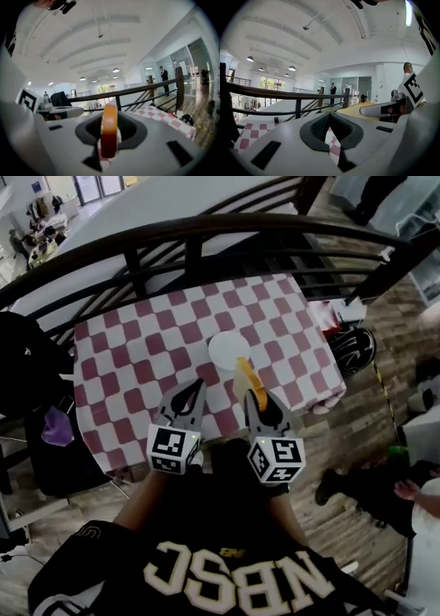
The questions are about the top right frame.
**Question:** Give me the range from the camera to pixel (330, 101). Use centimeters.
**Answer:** Around 378.8 centimeters.

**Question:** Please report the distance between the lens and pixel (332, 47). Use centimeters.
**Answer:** Around 259.3 centimeters.

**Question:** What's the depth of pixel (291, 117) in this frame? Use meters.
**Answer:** Around 1.535 meters.

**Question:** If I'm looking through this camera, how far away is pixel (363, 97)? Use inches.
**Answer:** Around 138.8 inches.

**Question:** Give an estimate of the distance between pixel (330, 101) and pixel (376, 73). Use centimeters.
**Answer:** Around 359.1 centimeters.

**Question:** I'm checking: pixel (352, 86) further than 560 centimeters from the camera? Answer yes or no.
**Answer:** No.

